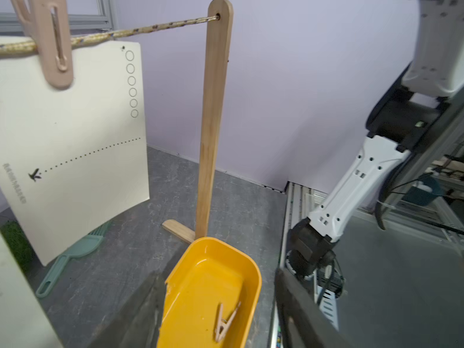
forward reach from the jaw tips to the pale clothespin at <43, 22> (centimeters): 5.8
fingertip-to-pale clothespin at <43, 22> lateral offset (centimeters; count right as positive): -8.7
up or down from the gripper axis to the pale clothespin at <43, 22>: up
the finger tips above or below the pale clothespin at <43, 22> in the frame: below
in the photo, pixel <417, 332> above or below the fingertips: below
